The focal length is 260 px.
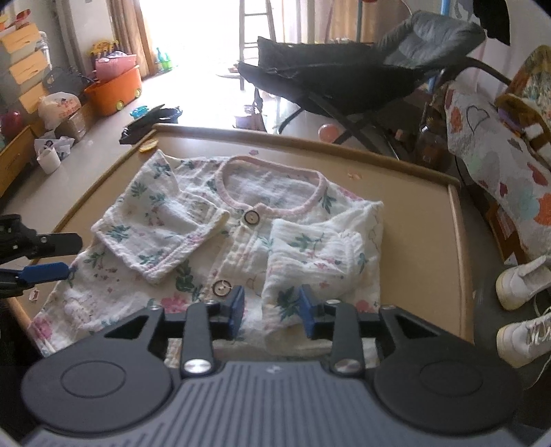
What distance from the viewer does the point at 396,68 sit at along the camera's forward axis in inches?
21.28

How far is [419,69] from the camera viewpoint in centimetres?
53.9

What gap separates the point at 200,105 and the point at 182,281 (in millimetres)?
1671

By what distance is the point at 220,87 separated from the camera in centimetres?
176.7

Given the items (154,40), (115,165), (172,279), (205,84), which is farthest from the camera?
(154,40)

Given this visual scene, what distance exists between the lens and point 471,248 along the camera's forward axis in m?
0.738

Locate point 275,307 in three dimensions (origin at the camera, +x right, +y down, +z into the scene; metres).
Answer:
(0.002, 0.050, 0.162)

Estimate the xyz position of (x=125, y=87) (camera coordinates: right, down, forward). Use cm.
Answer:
(-124.4, -121.5, 165.2)

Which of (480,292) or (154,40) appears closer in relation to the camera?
(480,292)

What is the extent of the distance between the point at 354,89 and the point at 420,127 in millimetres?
560

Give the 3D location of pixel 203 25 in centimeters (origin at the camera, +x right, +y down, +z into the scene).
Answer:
(-76.4, -228.0, 207.8)

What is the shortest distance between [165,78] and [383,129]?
7.231ft

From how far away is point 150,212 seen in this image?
0.247 meters

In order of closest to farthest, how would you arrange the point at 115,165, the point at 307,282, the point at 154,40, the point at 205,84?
the point at 307,282 < the point at 115,165 < the point at 205,84 < the point at 154,40

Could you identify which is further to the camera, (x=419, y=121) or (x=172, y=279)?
(x=419, y=121)

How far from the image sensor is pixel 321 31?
1016 mm

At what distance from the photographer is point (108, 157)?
123.5cm

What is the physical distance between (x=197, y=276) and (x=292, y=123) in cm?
121.9

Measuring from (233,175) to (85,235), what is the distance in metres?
0.198

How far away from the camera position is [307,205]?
25.2 centimetres

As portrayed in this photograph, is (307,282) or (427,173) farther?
(427,173)

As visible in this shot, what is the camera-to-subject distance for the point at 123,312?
0.182 metres

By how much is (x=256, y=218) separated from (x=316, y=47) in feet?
3.287
